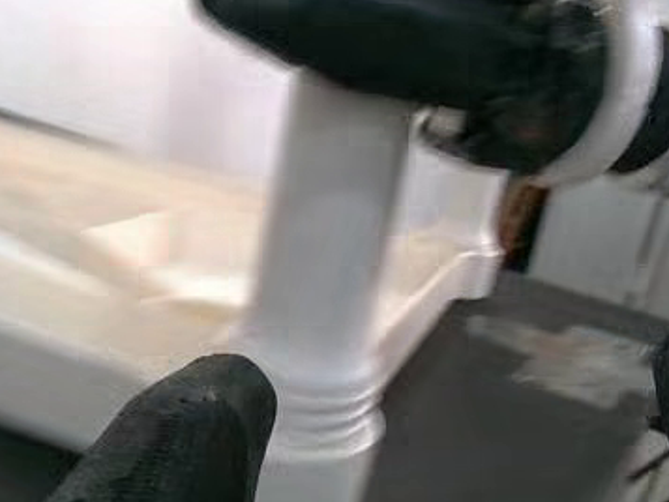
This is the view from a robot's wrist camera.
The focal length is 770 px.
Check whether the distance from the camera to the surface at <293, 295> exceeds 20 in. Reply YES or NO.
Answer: NO
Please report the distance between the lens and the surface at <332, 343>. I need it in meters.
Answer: 0.257 m
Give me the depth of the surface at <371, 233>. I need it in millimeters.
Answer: 250 mm
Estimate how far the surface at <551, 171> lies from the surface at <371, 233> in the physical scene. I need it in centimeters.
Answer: 6.1 cm
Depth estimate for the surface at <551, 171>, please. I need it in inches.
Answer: 9.4 in
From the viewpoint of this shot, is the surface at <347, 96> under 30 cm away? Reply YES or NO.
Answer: YES
